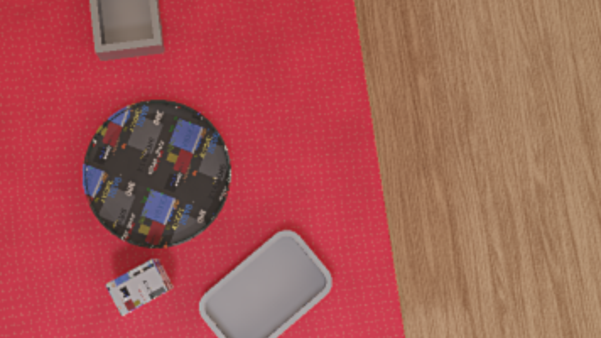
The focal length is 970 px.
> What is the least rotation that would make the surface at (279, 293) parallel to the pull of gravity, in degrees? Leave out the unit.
90
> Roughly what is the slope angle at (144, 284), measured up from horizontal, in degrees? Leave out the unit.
0
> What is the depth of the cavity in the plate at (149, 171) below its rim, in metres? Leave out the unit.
0.011
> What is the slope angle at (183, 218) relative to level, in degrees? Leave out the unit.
1
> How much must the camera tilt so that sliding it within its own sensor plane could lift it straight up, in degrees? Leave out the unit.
84
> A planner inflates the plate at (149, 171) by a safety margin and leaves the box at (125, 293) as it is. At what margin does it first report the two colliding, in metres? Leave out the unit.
0.012
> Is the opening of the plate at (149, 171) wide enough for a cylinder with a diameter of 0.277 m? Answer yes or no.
No.
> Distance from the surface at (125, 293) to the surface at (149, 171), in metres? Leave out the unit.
0.169
